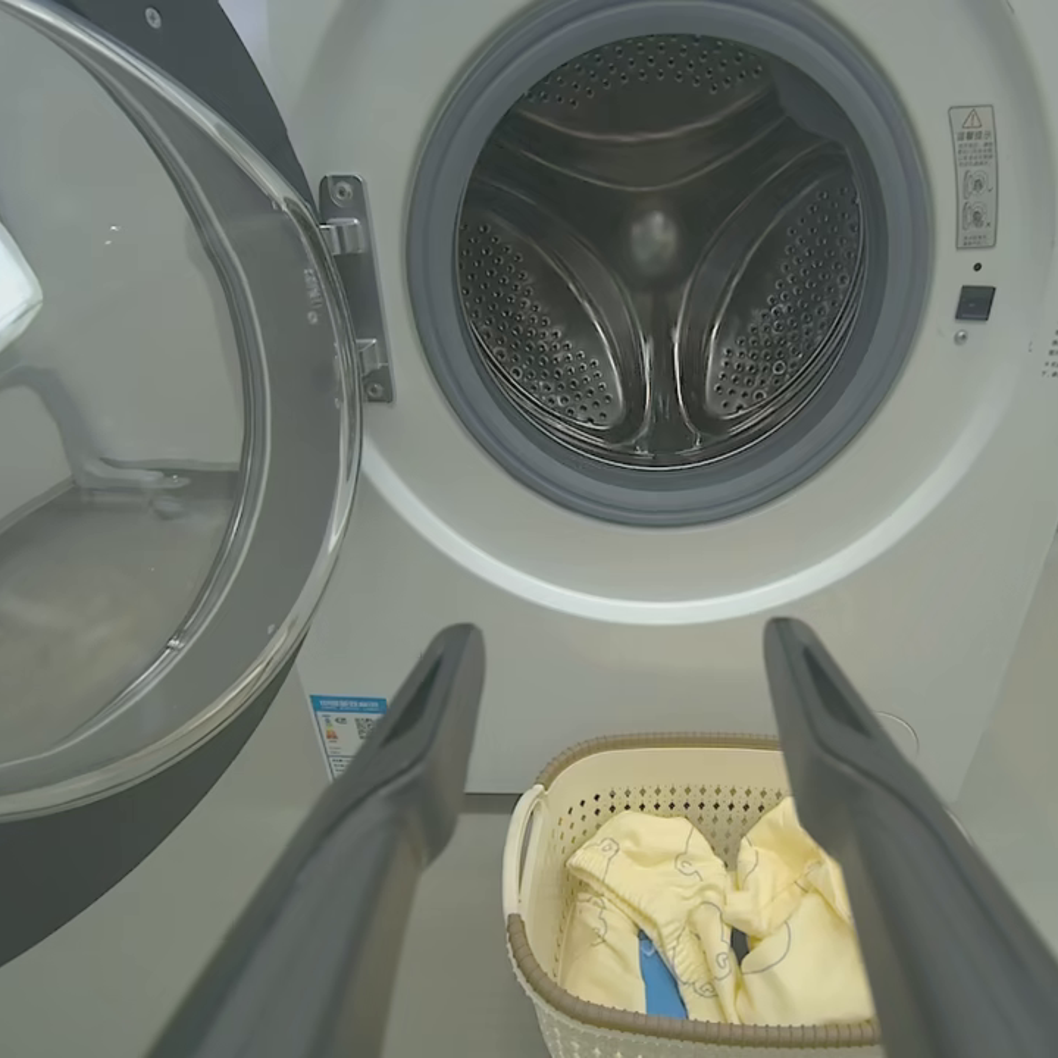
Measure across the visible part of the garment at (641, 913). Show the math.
Physical size ≈ 10.6 cm
Edge pixels: (574, 907), (721, 921)
Size in pixels = sqrt((721 - 574)^2 + (921 - 907)^2) = 148 px
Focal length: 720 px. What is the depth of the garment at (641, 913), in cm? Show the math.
Depth = focal length * physical size / size in pixels = 720 * 10.6 / 148 = 51.6 cm
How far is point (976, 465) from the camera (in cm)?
49.6
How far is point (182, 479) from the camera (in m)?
0.339
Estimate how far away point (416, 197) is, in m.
0.442
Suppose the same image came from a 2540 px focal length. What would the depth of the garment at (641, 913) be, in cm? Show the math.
Depth = focal length * physical size / size in pixels = 2540 * 10.6 / 148 = 181.9 cm
